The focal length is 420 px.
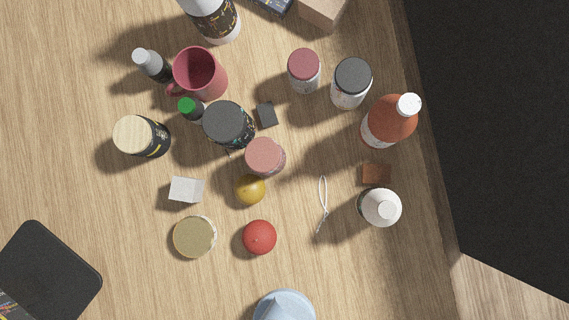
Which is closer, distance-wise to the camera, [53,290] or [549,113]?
[549,113]

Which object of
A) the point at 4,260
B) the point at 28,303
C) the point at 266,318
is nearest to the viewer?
the point at 266,318

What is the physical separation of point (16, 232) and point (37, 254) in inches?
2.59

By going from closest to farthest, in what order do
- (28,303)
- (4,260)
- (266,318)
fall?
1. (266,318)
2. (28,303)
3. (4,260)

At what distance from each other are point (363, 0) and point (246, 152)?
415mm

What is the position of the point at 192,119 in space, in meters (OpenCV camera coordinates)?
(-0.174, -0.078, 0.802)

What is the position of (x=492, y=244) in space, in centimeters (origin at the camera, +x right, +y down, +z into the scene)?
(58.4, 23.8, 118.5)

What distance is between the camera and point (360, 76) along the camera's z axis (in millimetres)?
716

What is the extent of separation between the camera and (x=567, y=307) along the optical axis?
145.7cm

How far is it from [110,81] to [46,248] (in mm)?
378

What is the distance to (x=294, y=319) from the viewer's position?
0.715 metres

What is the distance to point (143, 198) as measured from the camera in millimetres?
889

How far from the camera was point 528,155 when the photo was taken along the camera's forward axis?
0.891 m

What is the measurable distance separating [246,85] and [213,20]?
0.163m

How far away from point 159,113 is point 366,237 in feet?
1.651

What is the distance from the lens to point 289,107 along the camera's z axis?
0.877 m

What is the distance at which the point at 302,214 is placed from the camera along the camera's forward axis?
863mm

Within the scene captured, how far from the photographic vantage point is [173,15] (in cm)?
90.7

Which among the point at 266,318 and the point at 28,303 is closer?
the point at 266,318

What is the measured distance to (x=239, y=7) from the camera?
2.941ft

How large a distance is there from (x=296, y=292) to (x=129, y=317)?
1.165 ft

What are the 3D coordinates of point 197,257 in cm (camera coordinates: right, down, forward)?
(-17.3, 19.5, 84.2)
